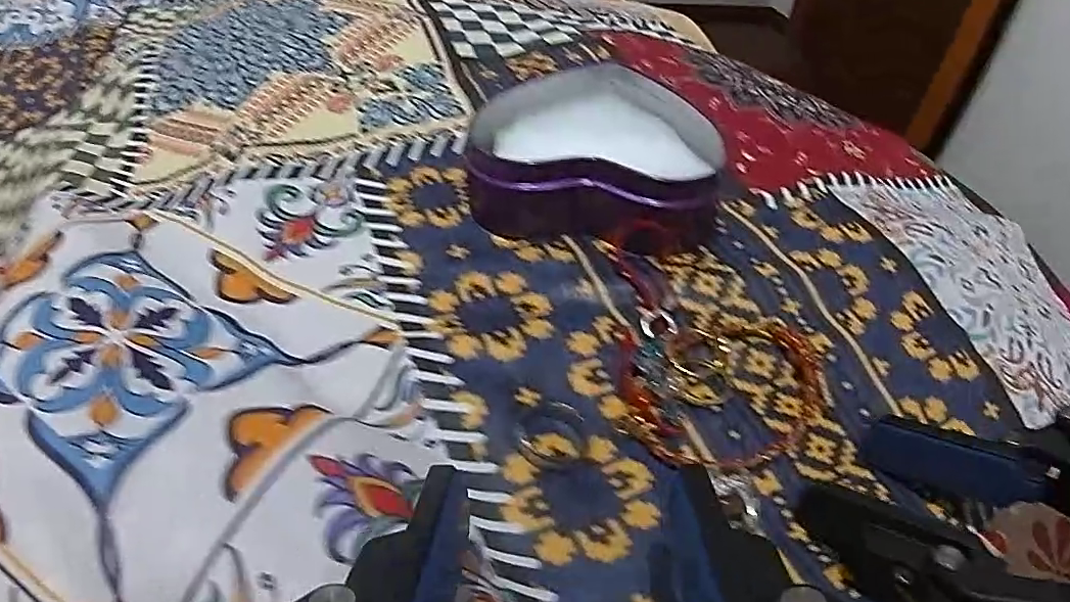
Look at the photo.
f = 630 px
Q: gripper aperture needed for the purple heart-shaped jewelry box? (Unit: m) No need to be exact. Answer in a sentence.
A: The purple heart-shaped jewelry box measures 0.10 m across.
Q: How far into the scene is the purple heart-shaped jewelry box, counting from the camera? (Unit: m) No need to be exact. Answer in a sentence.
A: In this image, the depth of the purple heart-shaped jewelry box is roughly 0.22 m.
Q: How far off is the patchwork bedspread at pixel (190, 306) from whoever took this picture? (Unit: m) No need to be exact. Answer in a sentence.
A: Measured from the camera, the patchwork bedspread is 0.18 m away.
